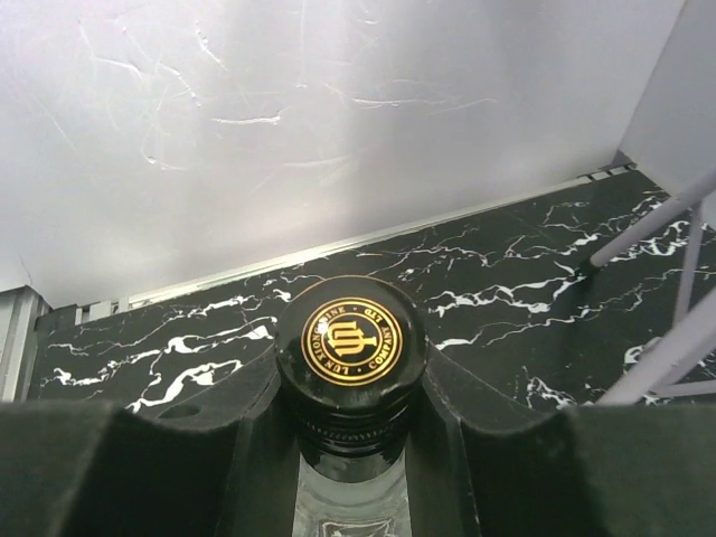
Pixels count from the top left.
the spot at pixel (570, 314) depth (from camera) ... 41.8 centimeters
the spot at pixel (26, 110)-the spot at pixel (520, 207) closer to camera ... the spot at pixel (26, 110)
the spot at pixel (525, 58) depth ... 44.5 centimeters
greater camera distance (the spot at pixel (399, 105), the spot at pixel (172, 69)) ... the spot at pixel (399, 105)
the spot at pixel (135, 48) depth from viewpoint ... 32.7 centimeters
